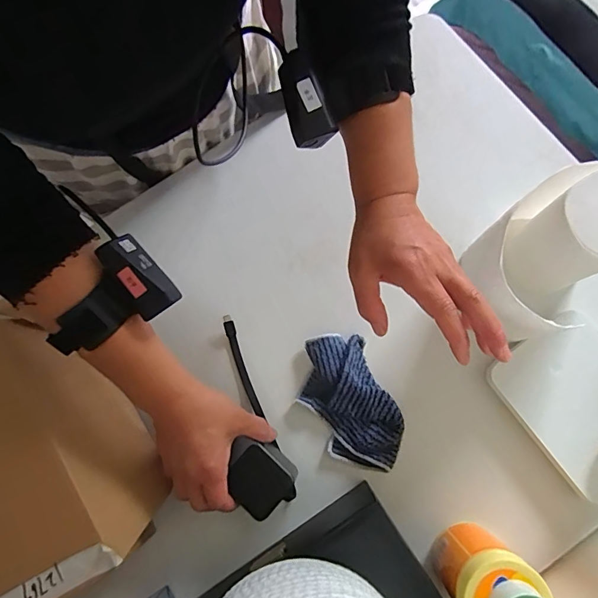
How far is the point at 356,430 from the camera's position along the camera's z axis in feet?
1.486

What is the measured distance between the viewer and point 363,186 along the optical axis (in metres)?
0.350

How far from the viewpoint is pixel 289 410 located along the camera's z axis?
0.469 m

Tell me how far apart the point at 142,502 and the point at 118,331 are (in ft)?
0.571

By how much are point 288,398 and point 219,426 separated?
0.105 meters

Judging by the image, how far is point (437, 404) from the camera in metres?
0.468

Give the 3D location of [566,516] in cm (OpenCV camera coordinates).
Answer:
(27.1, 22.1, 43.4)

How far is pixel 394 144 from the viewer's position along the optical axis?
1.103ft

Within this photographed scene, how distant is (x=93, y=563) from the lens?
36.9 cm

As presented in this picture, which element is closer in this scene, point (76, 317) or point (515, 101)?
point (76, 317)

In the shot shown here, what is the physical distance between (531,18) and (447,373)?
523 millimetres

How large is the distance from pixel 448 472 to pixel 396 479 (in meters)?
0.057

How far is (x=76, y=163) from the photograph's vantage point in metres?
0.477

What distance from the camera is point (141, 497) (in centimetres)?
40.5

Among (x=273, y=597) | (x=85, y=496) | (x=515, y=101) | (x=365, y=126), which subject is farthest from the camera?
(x=515, y=101)

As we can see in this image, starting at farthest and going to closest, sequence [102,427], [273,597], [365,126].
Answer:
1. [102,427]
2. [365,126]
3. [273,597]

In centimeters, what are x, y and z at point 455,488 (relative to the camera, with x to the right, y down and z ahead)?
(16.4, 20.0, 45.1)

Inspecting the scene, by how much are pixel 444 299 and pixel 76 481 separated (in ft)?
1.148

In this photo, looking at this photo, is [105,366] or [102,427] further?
[102,427]

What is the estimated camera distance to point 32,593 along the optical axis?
0.368 metres

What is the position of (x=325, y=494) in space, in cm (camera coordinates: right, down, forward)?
(2.8, 20.5, 45.0)

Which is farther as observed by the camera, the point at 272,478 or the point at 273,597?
the point at 272,478

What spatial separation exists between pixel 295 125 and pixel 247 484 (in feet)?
1.048
